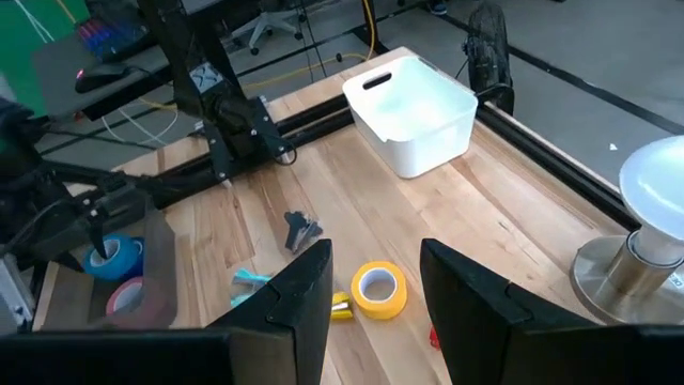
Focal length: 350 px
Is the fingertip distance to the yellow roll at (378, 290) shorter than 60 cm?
yes
